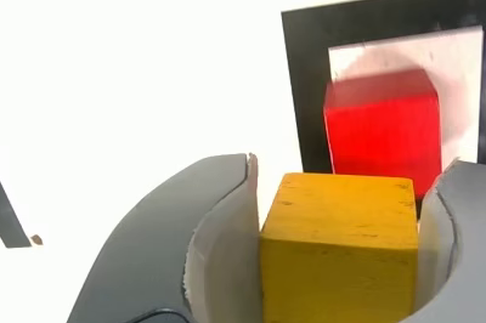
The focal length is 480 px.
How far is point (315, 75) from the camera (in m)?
0.208
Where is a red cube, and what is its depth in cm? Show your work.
Pixel: (383, 130)
Edge pixels: (329, 145), (440, 129)
Size in the image = √((440 − 329)² + (145 − 129)²) = 112 px
Actual size ≈ 4.0 cm
Depth = focal length × actual size ÷ size in the image = 480 × 4.0 ÷ 112 = 17.1 cm
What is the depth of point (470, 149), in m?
0.213
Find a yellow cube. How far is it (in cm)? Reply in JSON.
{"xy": [339, 256], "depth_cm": 11.5}
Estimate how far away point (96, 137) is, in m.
0.243
